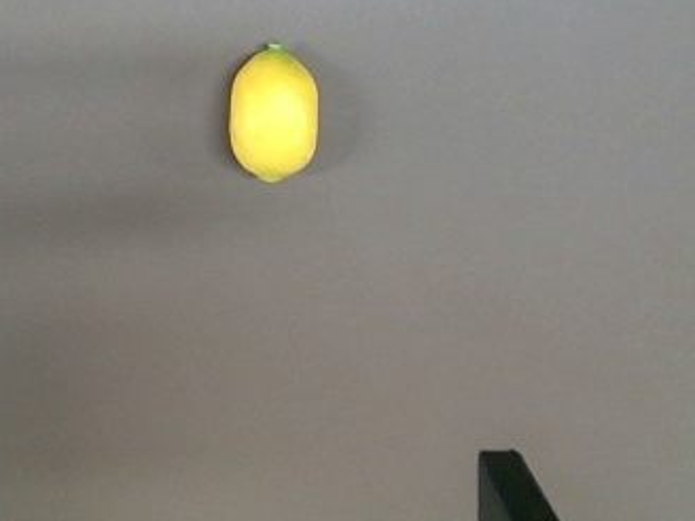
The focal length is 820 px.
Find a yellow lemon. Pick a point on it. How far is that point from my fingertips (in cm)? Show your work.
Where the fingertips would meet: pixel (239, 464), depth ≈ 16.4 cm
Yellow lemon: pixel (272, 126), depth ≈ 52.6 cm
Forward = object depth − fingertip depth = 52.6 − 16.4 = 36.2 cm
Right of the fingertips ≈ -0.3 cm
Down from the fingertips ≈ -8.6 cm
Total distance = √(forward² + right² + down²) = √(36.2² + (-0.3)² + (-8.6)²) = 37.2 cm
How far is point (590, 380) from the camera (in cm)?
64.3
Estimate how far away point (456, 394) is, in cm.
64.4
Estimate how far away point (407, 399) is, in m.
0.644
